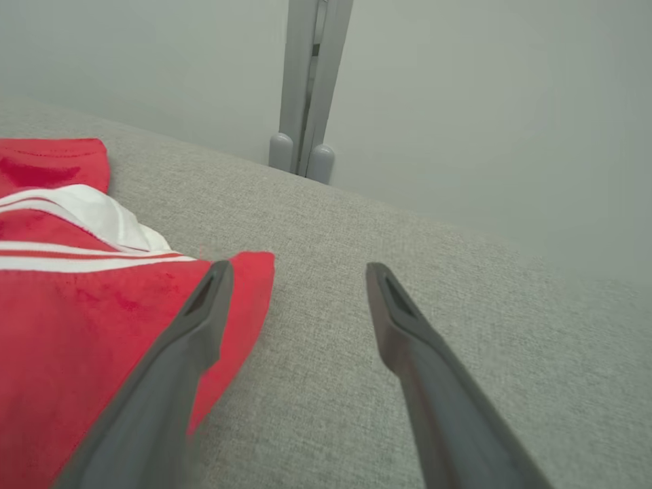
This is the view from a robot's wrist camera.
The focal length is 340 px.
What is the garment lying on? A grey fabric-like surface
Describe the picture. Two dark grey gripper fingers reach over a grey textured surface with a red and white garment on the left and pale panels with grey posts behind.
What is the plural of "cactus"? Cacti or cactuses
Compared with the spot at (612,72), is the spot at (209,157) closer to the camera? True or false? True.
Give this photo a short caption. Gripper near red and white clothing
